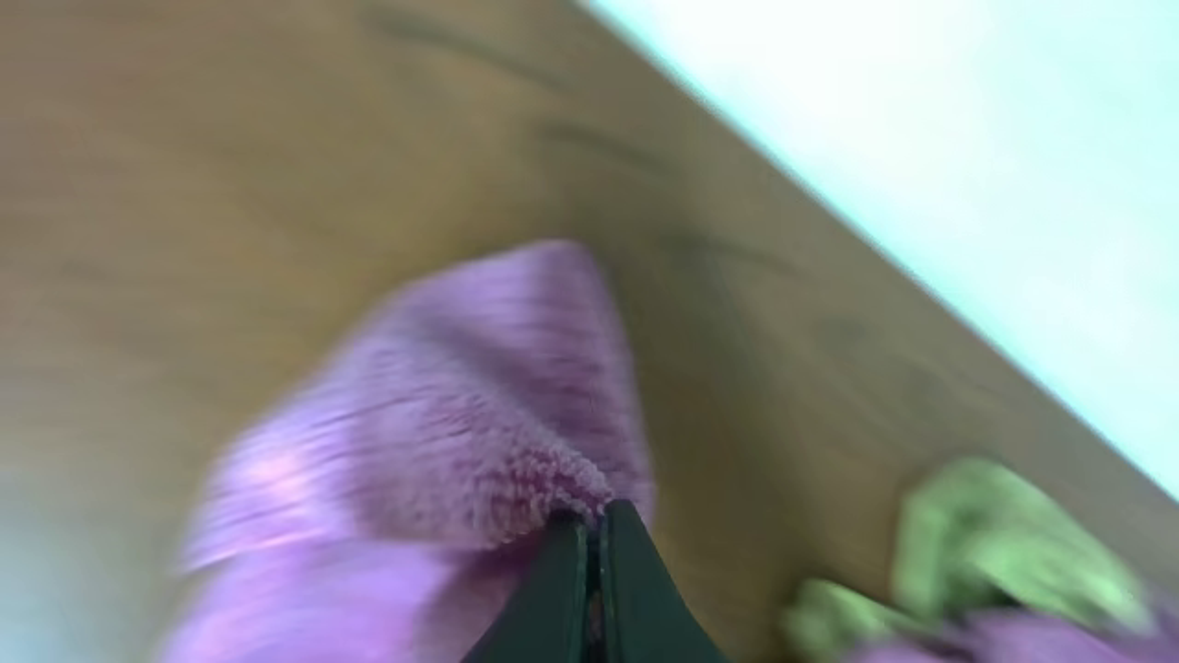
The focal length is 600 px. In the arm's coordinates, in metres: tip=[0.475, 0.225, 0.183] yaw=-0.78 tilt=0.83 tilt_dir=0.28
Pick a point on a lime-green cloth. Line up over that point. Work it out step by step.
Lime-green cloth: at (992, 546)
Where the gripper would land: (377, 510)
Error right in the image ≈ 0.370 m
Error up in the image ≈ -0.023 m
Image right, in the arm's axes = (cos(yaw), sin(yaw)) = (cos(-0.78), sin(-0.78)) = (0.711, -0.703)
Image up, in the arm's axes = (-sin(yaw), cos(yaw)) = (0.703, 0.711)
Move = error right × image right + error up × image up = 0.370 × (0.711, -0.703) + (-0.023) × (0.703, 0.711) = (0.247, -0.276) m
New position = tip + move = (0.475, 0.225) + (0.247, -0.276) = (0.722, -0.051) m
Distance to move = √(0.247² + (-0.276)²) = 0.370 m
Already lined up (within 0.02 m)? 0.370 ≥ 0.02, so no
